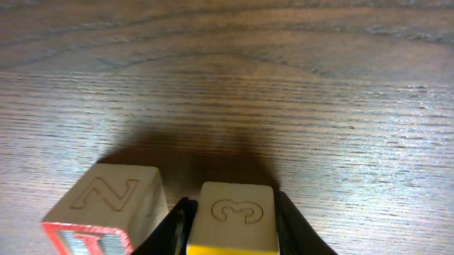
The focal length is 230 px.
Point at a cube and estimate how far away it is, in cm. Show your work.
Pixel: (234, 225)
Endpoints: (194, 218), (274, 218)
Span in the image = 274 - 194 = 80 px
Real span ~ 2.8 cm
Distance from the camera = focal length * real span / span in the image = 230 * 2.8 / 80 = 8.1 cm
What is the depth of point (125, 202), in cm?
8.3
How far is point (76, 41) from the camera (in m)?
0.077
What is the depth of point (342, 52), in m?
0.070
